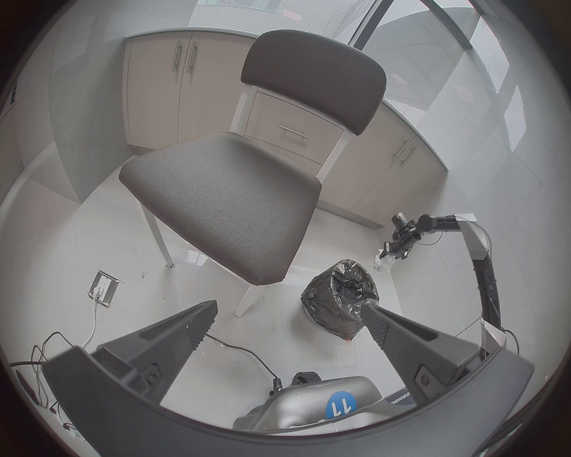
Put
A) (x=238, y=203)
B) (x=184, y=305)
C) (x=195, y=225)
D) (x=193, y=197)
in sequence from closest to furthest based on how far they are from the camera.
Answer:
(x=195, y=225), (x=193, y=197), (x=238, y=203), (x=184, y=305)

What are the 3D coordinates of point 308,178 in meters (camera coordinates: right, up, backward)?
(0.066, 0.141, -0.416)

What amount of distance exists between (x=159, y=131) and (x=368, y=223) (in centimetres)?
164.9

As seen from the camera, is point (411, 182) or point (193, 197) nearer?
point (193, 197)

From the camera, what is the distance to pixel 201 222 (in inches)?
7.68

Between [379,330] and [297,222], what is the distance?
0.23 metres

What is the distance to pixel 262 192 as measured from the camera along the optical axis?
11.46 inches

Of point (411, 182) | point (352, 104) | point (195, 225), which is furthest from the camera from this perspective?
point (411, 182)

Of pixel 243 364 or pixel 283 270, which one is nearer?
pixel 283 270

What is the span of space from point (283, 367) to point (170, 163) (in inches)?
27.85

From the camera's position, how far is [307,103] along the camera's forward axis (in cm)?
33.2

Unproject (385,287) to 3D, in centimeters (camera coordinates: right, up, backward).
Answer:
(69.3, -40.9, -91.4)

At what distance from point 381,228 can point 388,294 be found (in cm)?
58.9

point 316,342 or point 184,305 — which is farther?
point 316,342

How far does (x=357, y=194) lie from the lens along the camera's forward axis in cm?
96.4

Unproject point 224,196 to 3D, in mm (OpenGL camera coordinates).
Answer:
(-100, 52, -241)

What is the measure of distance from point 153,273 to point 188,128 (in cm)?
72.1

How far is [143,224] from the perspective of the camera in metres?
0.56

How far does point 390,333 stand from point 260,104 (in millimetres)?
827

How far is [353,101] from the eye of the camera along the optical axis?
0.29 m

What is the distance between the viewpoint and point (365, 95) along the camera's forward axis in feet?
0.90

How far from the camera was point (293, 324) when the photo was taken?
578 millimetres

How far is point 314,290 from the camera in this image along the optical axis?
1.676ft
